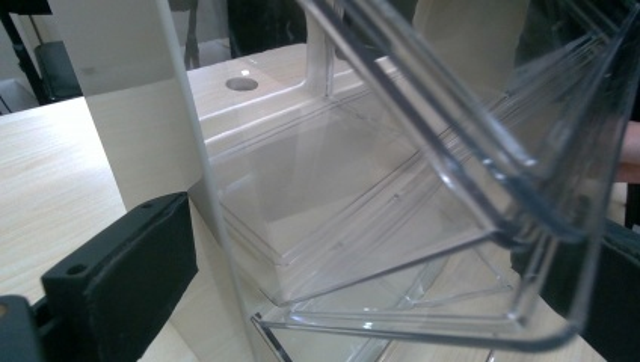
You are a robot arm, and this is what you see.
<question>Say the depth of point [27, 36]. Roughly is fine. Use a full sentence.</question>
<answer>From where the picture was taken, point [27, 36] is about 114 cm away.</answer>
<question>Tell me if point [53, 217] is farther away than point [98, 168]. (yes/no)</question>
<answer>No.</answer>
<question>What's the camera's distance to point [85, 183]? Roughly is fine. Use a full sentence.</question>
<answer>Point [85, 183] sits 31 cm from the camera.</answer>
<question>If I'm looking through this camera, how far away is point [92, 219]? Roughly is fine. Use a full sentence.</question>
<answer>The camera is separated from point [92, 219] by 28 cm.</answer>
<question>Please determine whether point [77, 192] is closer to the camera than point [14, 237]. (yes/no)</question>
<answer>No.</answer>
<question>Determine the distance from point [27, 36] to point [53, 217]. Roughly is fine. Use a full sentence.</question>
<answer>Measured in 3D, the distance from point [27, 36] to point [53, 217] is 130 cm.</answer>
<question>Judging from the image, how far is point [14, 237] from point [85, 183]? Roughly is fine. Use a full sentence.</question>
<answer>The real-world distance between point [14, 237] and point [85, 183] is approximately 7 cm.</answer>
